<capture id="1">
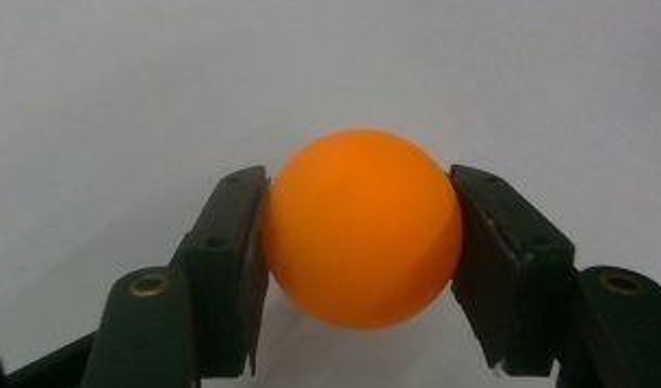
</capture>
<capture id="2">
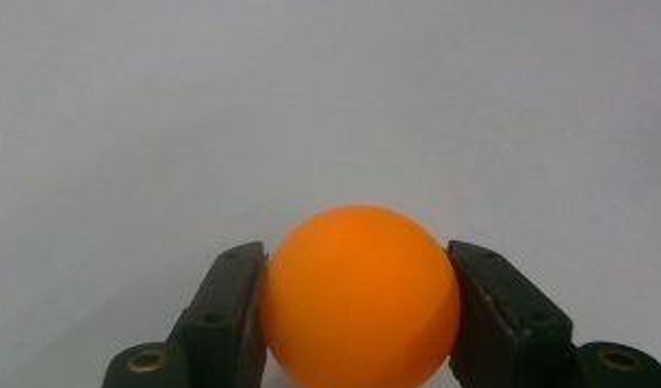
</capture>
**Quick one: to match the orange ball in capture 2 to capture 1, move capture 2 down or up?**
up

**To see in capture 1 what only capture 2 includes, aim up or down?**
up

